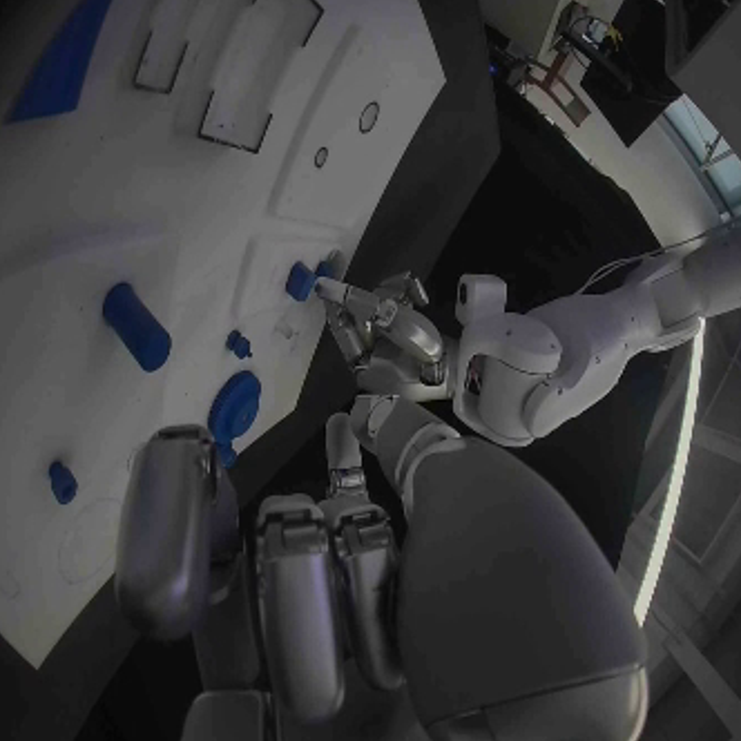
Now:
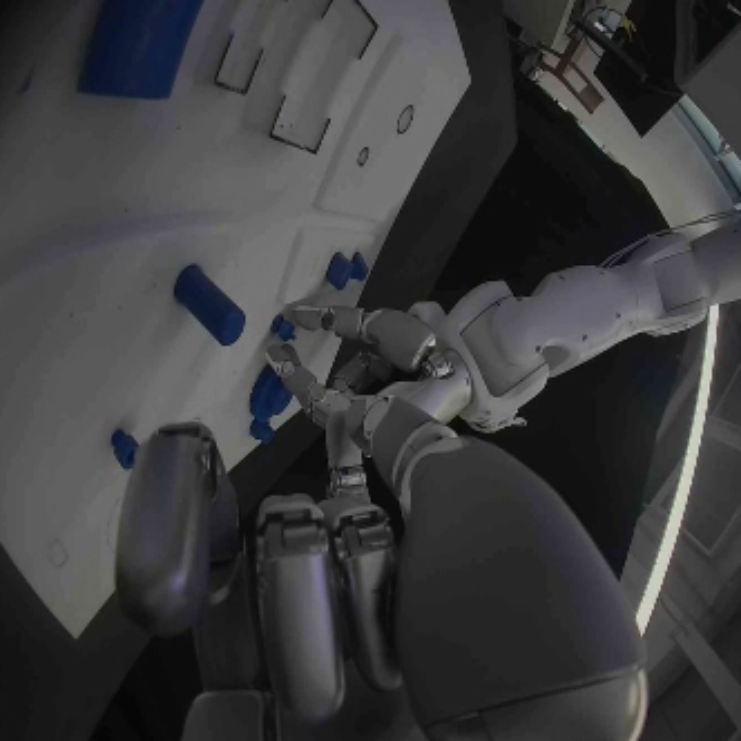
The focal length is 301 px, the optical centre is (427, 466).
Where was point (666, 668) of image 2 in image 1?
[659, 678]
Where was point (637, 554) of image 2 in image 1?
[627, 564]
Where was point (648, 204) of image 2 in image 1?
[635, 216]
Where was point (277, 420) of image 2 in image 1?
[241, 442]
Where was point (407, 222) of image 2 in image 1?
[380, 230]
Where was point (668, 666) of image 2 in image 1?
[660, 676]
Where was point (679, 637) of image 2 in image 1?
[671, 646]
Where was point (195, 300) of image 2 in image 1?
[123, 322]
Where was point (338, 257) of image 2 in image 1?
[298, 267]
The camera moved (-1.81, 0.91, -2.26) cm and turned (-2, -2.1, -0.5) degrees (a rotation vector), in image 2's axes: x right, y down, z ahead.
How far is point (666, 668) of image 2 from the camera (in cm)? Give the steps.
Same point in image 1: (659, 678)
Lens distortion: too large to triangulate
Estimated depth ≈ 169.5 cm
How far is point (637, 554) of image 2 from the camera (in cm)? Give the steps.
Same point in image 1: (627, 564)
Lens distortion: too large to triangulate
Estimated depth ≈ 202.2 cm
